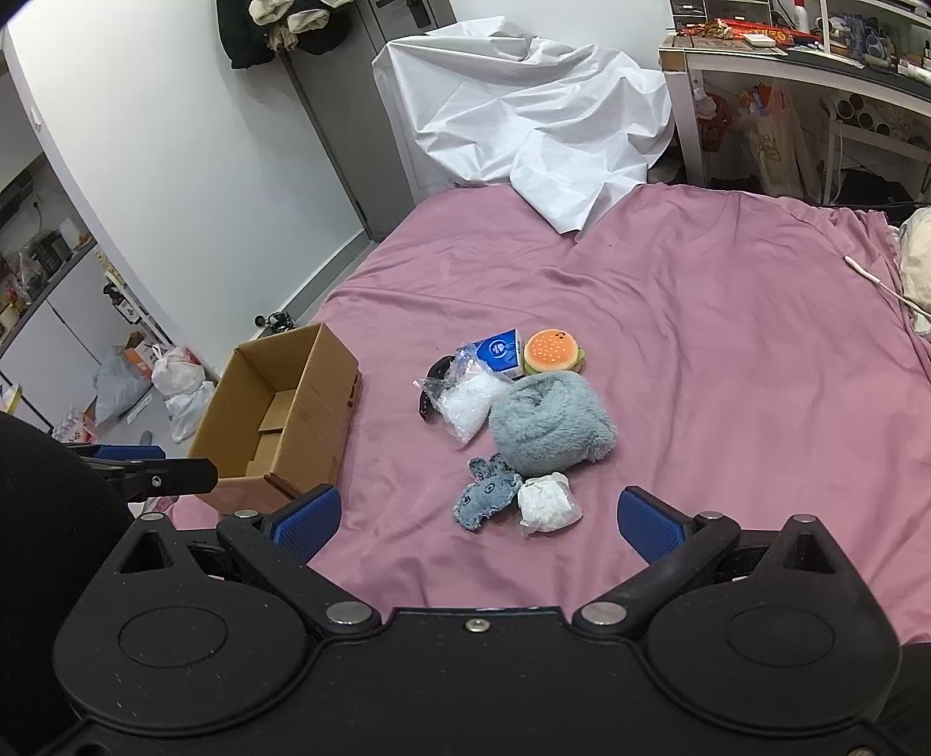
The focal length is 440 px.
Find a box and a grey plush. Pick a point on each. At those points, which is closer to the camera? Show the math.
Box: pixel (256, 402), depth: about 54.4 cm
Grey plush: pixel (551, 423), depth: about 32.1 cm
Comparison: 32.1 < 54.4
Closer: grey plush
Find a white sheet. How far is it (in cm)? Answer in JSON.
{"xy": [486, 100], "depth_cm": 82.8}
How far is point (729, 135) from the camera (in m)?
0.765
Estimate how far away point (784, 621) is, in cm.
4.5
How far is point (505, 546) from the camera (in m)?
0.333
